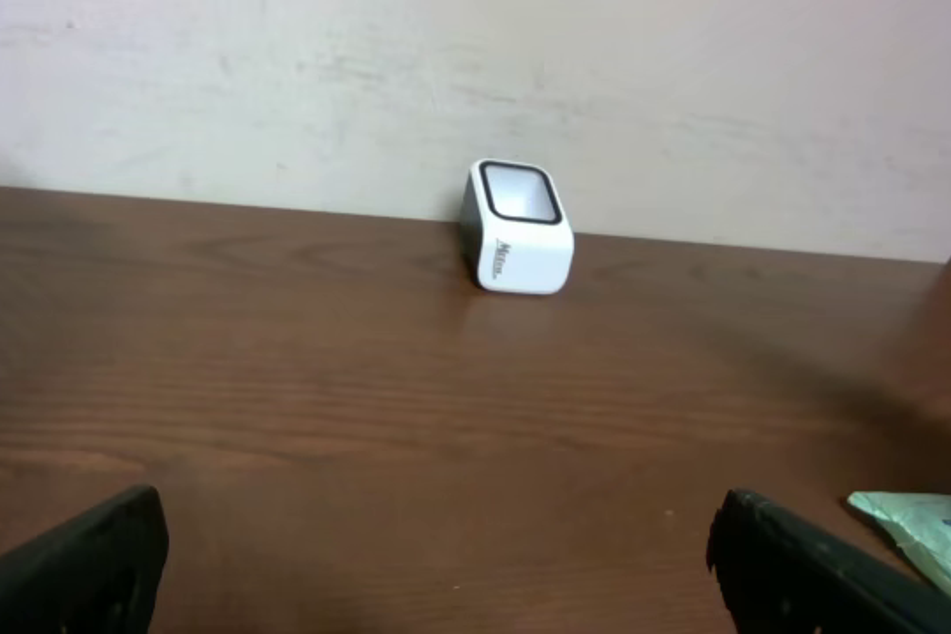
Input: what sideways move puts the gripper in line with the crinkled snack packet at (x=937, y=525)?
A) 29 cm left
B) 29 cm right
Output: B) 29 cm right
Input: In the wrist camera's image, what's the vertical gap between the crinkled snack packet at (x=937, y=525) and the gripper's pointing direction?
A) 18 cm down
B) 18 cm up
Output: A) 18 cm down
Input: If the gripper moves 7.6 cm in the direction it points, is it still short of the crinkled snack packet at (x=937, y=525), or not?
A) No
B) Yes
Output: B) Yes
